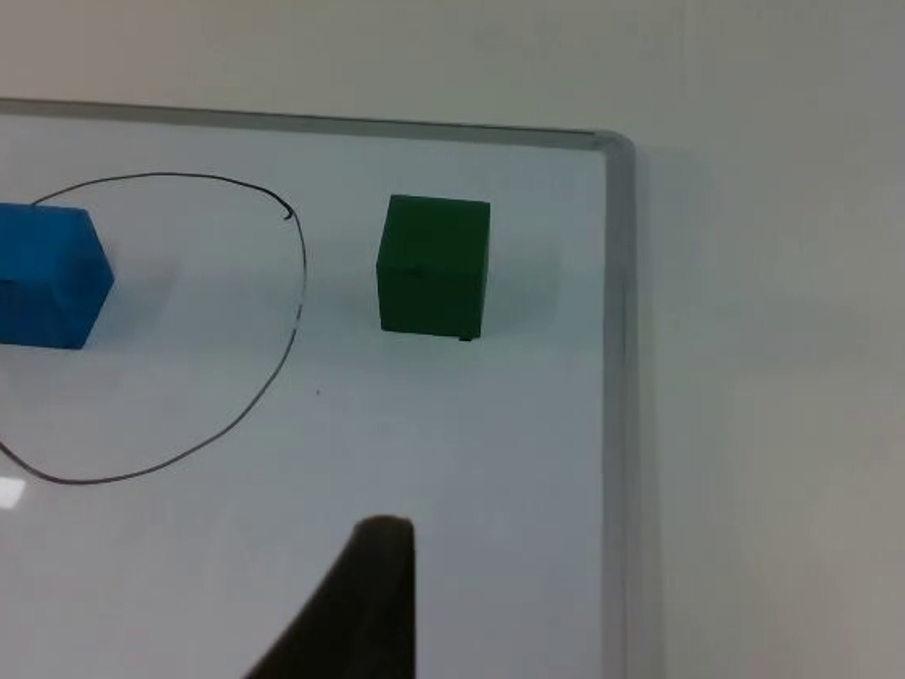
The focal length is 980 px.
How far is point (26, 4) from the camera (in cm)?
70.0
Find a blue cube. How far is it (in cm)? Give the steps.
Position in the image: (31, 277)
Endpoints: (24, 345), (36, 207)
Apparent size = √((36 - 24)² + (345 - 207)²) = 139 px
Real size ≈ 6.7 cm
Distance from the camera = focal length × real size / apparent size = 980 × 6.7 / 139 = 47.2 cm
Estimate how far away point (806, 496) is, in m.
0.428
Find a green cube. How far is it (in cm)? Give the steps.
Position in the image: (434, 245)
Endpoints: (424, 334), (439, 198)
Apparent size = √((439 - 424)² + (334 - 198)²) = 137 px
Real size ≈ 6.7 cm
Distance from the camera = focal length × real size / apparent size = 980 × 6.7 / 137 = 47.9 cm
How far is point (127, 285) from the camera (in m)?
0.512
